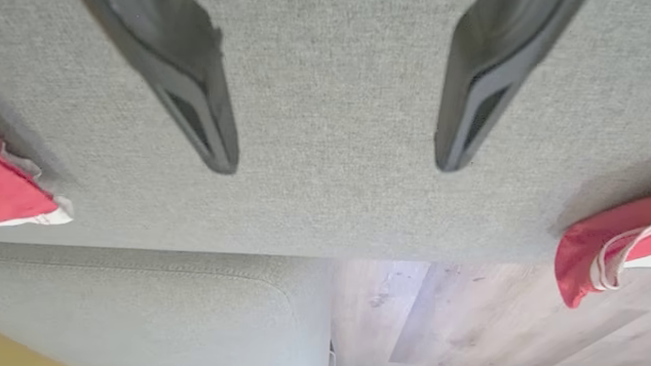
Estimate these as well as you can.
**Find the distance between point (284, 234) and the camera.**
Point (284, 234) sits about 15.1 inches away.

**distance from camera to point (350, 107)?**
Roughly 9.6 inches from the viewpoint.

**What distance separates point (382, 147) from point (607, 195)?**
Close to 5.9 inches.

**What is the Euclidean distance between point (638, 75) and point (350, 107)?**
Roughly 5.1 inches in a straight line.

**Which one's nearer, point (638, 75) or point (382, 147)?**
The nearer one is point (638, 75).

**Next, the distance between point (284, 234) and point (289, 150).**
Looks like 4.7 inches.

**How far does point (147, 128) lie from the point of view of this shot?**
Point (147, 128) sits about 10.5 inches away.

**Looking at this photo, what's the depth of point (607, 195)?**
Roughly 11.9 inches.

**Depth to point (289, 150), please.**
Looks like 10.9 inches.

